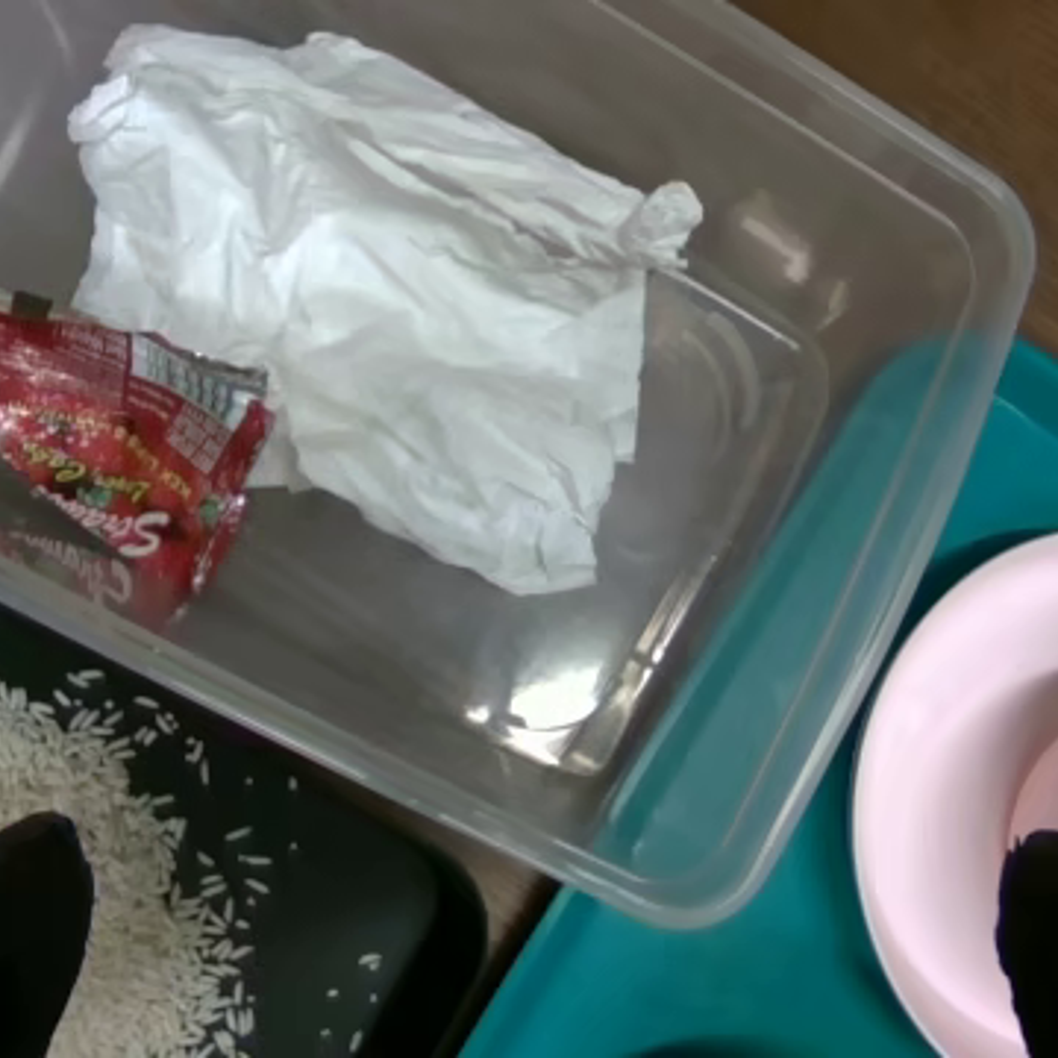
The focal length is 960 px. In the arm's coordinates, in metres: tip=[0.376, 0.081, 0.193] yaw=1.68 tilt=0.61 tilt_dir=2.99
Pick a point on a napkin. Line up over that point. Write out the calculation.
Napkin: pixel (401, 295)
Spot straight below the gripper: (424, 728)
Gap right in the image ~ -0.013 m
Gap up in the image ~ 0.124 m
Image right, in the arm's axes = (cos(yaw), sin(yaw)) = (cos(1.68), sin(1.68)) = (-0.109, 0.994)
Image up, in the arm's axes = (-sin(yaw), cos(yaw)) = (-0.994, -0.109)
Move = gap right * image right + gap up * image up = -0.013 * (-0.109, 0.994) + 0.124 * (-0.994, -0.109) = (-0.122, -0.026) m
New position = tip + move = (0.376, 0.081) + (-0.122, -0.026) = (0.254, 0.055) m
Length of the move = sqrt((-0.122)**2 + (-0.026)**2) = 0.125 m
Lined up already (within 0.02 m)? 0.125 >= 0.02, so no
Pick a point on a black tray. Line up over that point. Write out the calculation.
Black tray: pixel (342, 912)
Spot straight below the gripper: (424, 728)
Gap right in the image ~ -0.023 m
Gap up in the image ~ -0.053 m
Image right, in the arm's axes = (cos(yaw), sin(yaw)) = (cos(1.68), sin(1.68)) = (-0.109, 0.994)
Image up, in the arm's axes = (-sin(yaw), cos(yaw)) = (-0.994, -0.109)
Move = gap right * image right + gap up * image up = -0.023 * (-0.109, 0.994) + (-0.053) * (-0.994, -0.109) = (0.055, -0.017) m
New position = tip + move = (0.376, 0.081) + (0.055, -0.017) = (0.431, 0.064) m
Length of the move = sqrt(0.055**2 + (-0.017)**2) = 0.058 m
Lined up already (within 0.02 m)? 0.058 >= 0.02, so no
